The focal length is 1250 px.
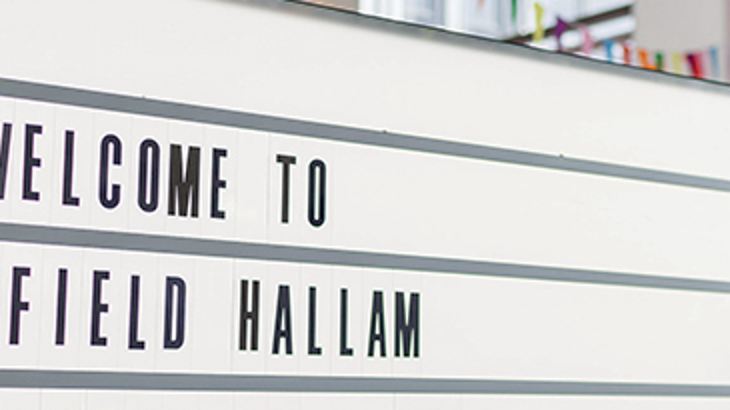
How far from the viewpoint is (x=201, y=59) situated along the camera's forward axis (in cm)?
140

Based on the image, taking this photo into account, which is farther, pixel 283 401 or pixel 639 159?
pixel 639 159

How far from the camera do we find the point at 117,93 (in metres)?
1.36

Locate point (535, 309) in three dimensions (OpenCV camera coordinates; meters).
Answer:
(0.22, 0.13, 1.57)

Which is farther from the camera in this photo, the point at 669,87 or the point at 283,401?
the point at 669,87

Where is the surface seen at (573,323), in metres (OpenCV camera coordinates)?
(0.27, 0.15, 1.60)

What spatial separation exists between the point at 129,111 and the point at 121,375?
279mm

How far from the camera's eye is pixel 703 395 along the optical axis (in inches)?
66.9

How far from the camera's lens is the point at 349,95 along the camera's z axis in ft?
4.91

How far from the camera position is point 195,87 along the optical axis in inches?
55.0

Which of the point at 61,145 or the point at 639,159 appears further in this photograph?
the point at 639,159

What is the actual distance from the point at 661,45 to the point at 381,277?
5.87m

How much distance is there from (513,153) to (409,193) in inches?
6.7

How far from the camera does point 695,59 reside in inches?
266

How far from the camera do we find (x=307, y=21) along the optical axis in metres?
1.47

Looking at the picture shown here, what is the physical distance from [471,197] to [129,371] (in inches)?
18.8

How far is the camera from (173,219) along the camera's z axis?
137cm

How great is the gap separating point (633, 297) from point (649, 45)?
5.68 metres

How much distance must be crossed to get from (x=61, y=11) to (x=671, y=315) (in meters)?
0.89

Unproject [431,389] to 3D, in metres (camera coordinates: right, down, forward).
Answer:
(0.08, 0.22, 1.49)

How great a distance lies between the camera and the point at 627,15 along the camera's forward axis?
761cm
